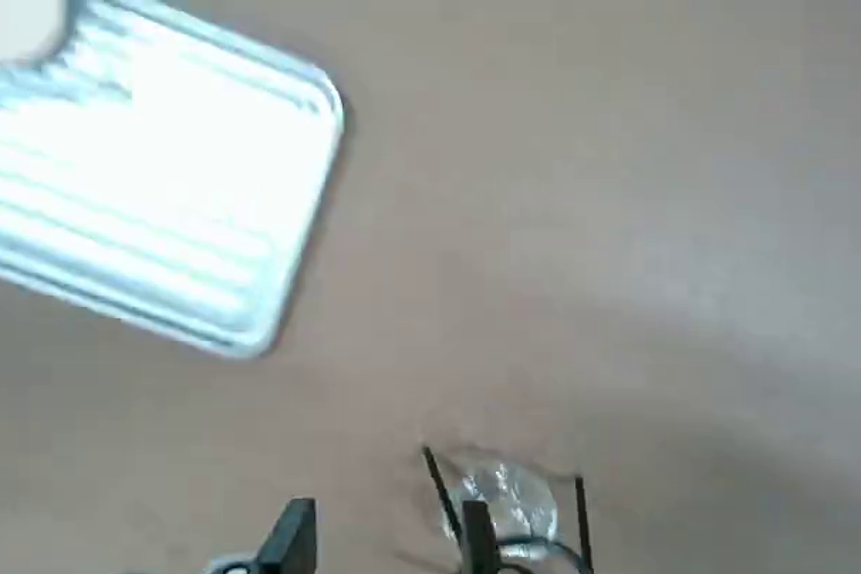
1. Which way and how far, horizontally and vertically, to line the fingers up with the tripod near x=534, y=540, in centimeters?
Translate 9.1 cm to the right and 12.5 cm down.
2. Looking down the gripper's axis, how far ahead of the tips is the tripod near x=534, y=540, in centimeters?
24.4 cm.
